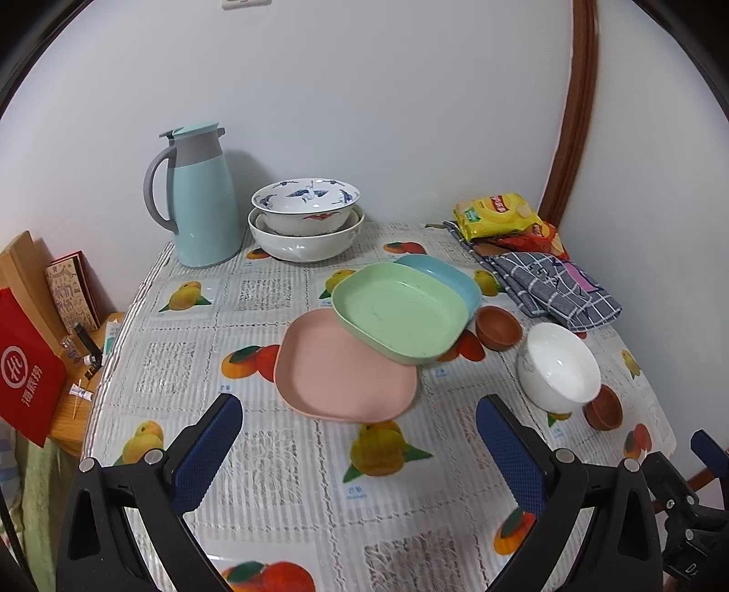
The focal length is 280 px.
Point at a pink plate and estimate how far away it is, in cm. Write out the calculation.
Position in the image: (344, 371)
Endpoints: (283, 339), (397, 417)
Size in the image = √((397 - 283)² + (417 - 339)²) = 138 px
Physical size ≈ 14.5 cm
Distance from the camera = focal length · physical size / size in the image = 280 · 14.5 / 138 = 29.4 cm
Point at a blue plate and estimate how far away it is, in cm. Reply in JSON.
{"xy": [449, 273], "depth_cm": 41.8}
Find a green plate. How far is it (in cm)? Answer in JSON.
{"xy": [401, 312], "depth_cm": 33.3}
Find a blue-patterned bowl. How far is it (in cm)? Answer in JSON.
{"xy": [305, 200], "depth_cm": 50.1}
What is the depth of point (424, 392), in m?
0.295
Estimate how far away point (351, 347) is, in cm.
32.1
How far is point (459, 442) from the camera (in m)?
0.253
